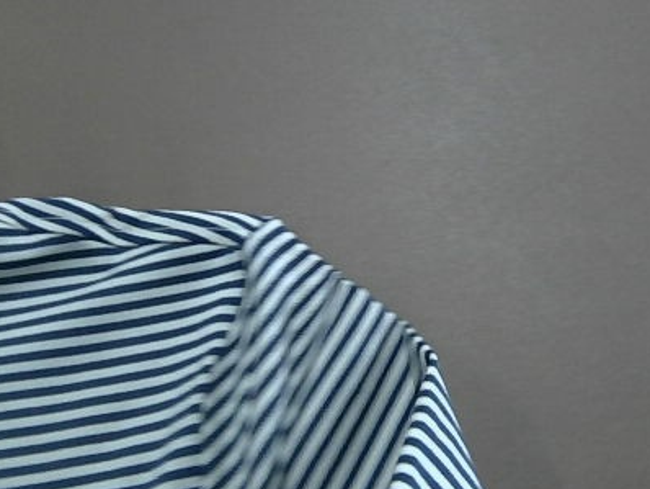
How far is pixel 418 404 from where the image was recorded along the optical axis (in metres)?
0.21

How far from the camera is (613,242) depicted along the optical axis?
26.6 centimetres

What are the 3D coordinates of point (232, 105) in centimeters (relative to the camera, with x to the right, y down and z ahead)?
(-3.7, -5.6, 30.2)

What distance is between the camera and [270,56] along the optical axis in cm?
31.1

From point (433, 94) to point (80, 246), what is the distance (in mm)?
147

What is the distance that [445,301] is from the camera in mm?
261

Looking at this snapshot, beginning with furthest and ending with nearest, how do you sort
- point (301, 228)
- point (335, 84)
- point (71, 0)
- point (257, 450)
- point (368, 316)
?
point (71, 0) → point (335, 84) → point (301, 228) → point (368, 316) → point (257, 450)

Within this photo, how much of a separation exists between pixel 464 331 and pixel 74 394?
13.2 cm

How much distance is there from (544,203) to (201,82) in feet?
0.47

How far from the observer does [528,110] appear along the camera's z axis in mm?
293

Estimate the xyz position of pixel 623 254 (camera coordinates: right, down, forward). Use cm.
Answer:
(10.4, 0.3, 26.4)

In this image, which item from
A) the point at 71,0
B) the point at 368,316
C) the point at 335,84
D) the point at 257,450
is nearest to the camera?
the point at 257,450

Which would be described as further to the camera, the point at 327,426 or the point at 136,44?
the point at 136,44

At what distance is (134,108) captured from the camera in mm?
304

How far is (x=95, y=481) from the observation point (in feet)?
0.78

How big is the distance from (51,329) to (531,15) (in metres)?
0.23

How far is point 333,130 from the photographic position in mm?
294

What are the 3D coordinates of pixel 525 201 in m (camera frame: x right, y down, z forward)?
(0.073, -0.016, 0.276)

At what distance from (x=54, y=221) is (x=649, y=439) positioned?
0.21 metres

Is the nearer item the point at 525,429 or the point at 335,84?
the point at 525,429

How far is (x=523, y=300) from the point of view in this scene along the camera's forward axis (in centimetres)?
25.9

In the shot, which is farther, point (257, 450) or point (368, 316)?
point (368, 316)

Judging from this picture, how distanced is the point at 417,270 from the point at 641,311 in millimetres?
76
